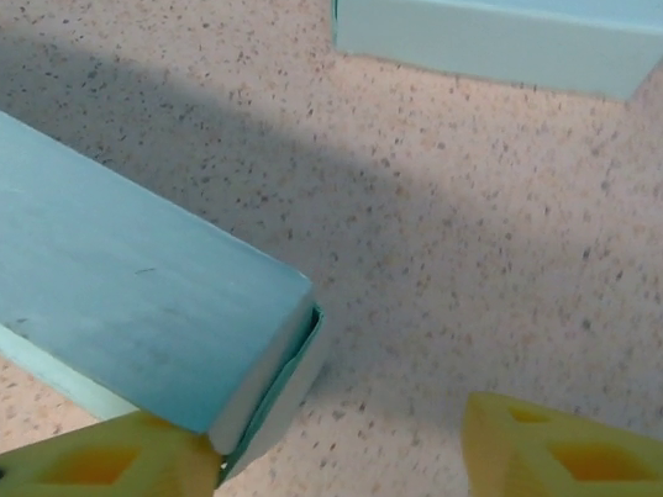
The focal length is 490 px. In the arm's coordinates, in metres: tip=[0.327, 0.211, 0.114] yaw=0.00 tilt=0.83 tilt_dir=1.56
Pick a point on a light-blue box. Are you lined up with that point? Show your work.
Light-blue box: pixel (567, 14)
Spot straight below the gripper: (335, 421)
Gap right in the picture ≈ 0.101 m
Gap up in the picture ≈ 0.161 m
Picture right, in the arm's axes = (cos(yaw), sin(yaw)) = (cos(0.00), sin(0.00)) = (1.000, 0.000)
Picture up, in the arm's axes = (-sin(yaw), cos(yaw)) = (0.000, 1.000)
Move = gap right × picture right + gap up × picture up = 0.101 × (1.000, 0.000) + 0.161 × (0.000, 1.000) = (0.101, 0.161) m
Target = tip + move = (0.327, 0.211) + (0.101, 0.161) = (0.428, 0.372) m
Distance to move = √(0.101² + 0.161²) = 0.190 m
Lined up (within 0.02 m)? 0.190 ≥ 0.02, so no
